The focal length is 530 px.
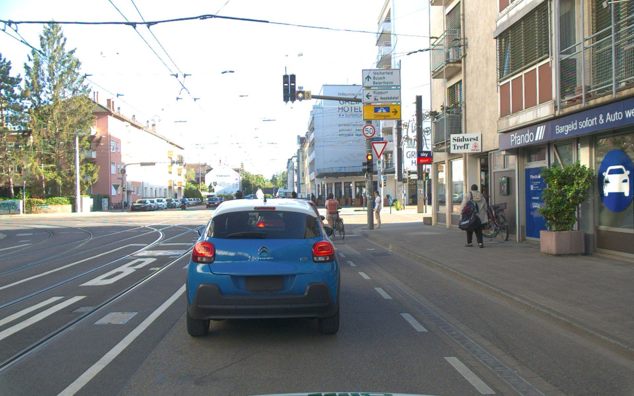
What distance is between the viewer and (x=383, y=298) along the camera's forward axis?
816 centimetres

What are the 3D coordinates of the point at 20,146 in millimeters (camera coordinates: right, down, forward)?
(-34083, -5205, 60343)

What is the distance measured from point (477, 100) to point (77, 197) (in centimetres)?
5204

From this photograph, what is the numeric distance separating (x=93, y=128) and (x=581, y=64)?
57.8m

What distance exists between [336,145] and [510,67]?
60179 millimetres

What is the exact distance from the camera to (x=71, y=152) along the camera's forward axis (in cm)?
6214

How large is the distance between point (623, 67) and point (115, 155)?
69.9 metres

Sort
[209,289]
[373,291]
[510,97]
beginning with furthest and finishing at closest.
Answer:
1. [510,97]
2. [373,291]
3. [209,289]

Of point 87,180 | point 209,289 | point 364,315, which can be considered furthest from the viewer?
point 87,180

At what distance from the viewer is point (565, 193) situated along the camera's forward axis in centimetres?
1169

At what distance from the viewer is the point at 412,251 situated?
13.6 metres

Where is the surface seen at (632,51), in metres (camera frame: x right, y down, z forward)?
(5.46, -2.40, 9.38)

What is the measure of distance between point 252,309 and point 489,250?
8891 mm

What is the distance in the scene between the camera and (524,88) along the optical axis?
13.3 m

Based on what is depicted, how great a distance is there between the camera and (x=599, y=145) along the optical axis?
1141 centimetres

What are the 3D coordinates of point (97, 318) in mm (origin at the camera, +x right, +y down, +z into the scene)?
(-2850, 1501, 6771)

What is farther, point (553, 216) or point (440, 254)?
point (440, 254)

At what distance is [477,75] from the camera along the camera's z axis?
18.0 m

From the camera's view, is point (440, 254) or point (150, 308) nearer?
point (150, 308)

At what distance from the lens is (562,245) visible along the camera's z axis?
11339mm

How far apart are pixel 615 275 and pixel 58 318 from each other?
8341 mm

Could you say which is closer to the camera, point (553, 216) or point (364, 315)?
point (364, 315)

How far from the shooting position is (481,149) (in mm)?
17537
